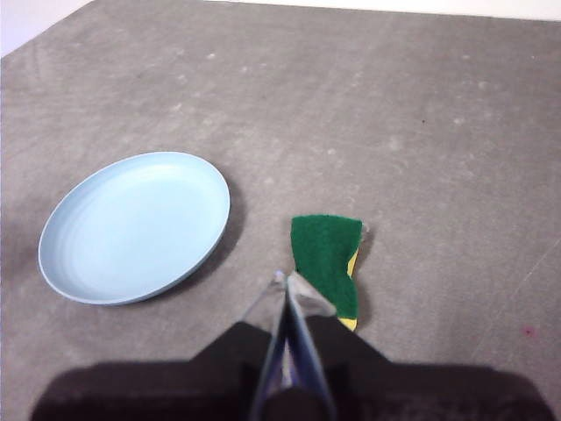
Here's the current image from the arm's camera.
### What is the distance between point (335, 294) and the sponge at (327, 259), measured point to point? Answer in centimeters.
I get 3.3 centimeters.

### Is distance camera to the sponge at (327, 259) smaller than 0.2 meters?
no

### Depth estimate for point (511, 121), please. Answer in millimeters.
Around 471 millimeters.

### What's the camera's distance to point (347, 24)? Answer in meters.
It's about 0.683 meters away.

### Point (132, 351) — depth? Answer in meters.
Looks like 0.350 meters.

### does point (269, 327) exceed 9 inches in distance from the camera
no

